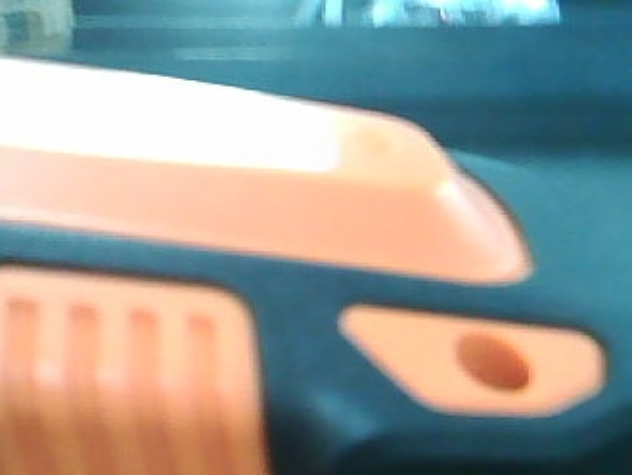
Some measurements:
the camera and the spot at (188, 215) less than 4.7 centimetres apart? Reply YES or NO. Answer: NO.
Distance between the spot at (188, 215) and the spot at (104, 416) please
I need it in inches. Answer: 0.7 inches.
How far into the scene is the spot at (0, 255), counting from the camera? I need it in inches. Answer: 2.6 inches.
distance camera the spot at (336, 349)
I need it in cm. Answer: 6.5 centimetres.
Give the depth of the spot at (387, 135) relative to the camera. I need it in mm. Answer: 93 millimetres.
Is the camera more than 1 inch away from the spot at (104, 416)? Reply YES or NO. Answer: YES.
